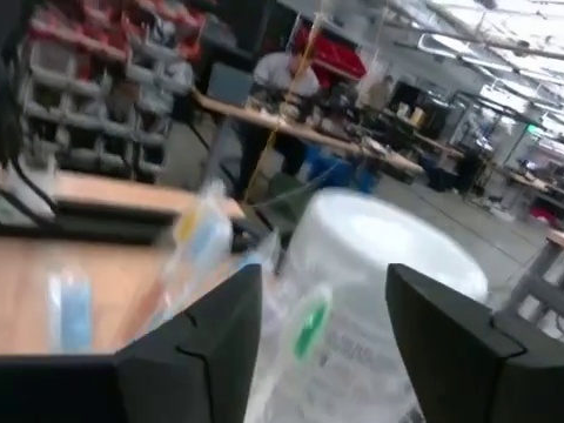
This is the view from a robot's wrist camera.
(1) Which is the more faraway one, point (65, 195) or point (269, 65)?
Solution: point (269, 65)
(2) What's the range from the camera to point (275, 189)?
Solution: approximately 3.19 m
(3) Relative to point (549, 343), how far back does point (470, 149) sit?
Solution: approximately 5.31 m
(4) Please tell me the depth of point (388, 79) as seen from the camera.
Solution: approximately 5.07 m
